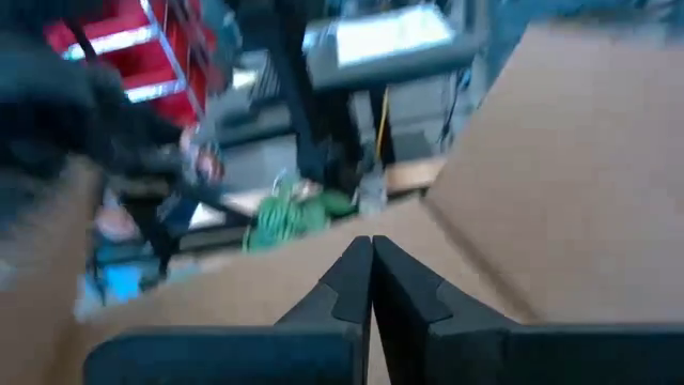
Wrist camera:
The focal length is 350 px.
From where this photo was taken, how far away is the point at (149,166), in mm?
268 mm.
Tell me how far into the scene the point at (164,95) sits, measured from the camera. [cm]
Maybe 225.1 cm.
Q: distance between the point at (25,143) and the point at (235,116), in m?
It comes to 0.759 m.
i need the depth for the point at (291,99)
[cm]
48.5 cm or so.
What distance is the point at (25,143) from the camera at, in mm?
Depth: 206 mm.
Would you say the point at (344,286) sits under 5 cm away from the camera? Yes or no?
No.
